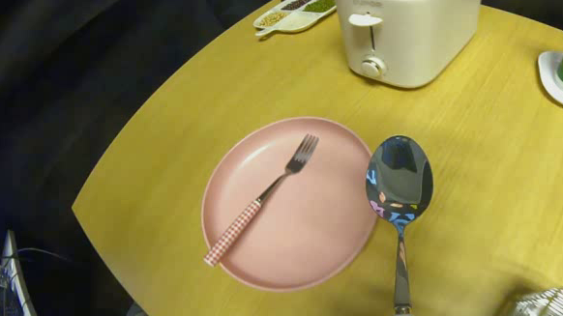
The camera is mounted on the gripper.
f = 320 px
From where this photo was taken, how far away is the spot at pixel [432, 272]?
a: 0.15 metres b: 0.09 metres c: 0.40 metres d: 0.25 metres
d
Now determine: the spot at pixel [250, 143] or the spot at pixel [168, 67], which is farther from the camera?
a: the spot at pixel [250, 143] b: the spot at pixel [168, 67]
b
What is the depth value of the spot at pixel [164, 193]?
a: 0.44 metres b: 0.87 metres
a
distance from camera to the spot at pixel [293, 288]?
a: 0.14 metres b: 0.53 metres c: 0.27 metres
c
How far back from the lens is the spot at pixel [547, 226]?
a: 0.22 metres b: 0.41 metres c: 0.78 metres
a
